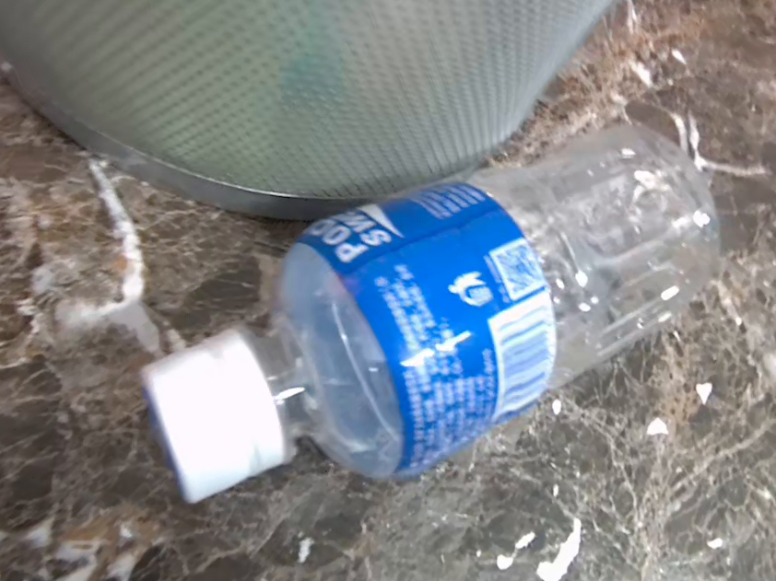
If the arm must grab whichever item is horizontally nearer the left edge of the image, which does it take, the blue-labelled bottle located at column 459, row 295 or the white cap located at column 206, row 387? the white cap
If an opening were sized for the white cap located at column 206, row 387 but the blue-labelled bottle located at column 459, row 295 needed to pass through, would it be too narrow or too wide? too narrow
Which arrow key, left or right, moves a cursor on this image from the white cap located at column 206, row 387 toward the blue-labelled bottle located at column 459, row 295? right
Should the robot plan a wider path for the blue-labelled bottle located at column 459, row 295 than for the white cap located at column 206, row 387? yes
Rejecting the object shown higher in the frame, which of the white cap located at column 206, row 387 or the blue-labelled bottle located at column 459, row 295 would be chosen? the white cap
